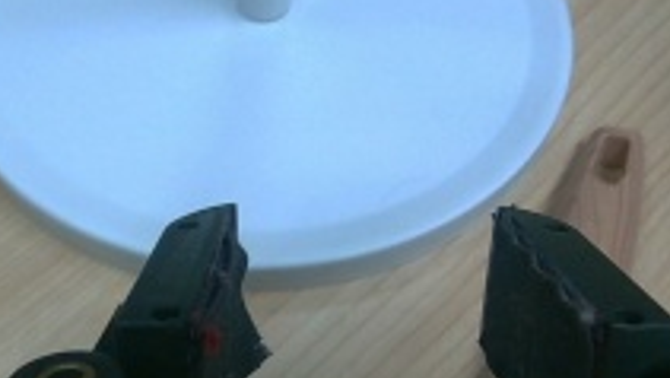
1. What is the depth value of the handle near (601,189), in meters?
~0.200 m
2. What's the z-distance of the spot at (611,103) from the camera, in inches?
~9.5 in
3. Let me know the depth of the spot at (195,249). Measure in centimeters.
~9.3 cm
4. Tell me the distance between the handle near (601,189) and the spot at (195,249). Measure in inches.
~5.6 in
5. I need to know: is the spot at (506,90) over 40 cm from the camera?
No
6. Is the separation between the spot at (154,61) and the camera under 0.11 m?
No
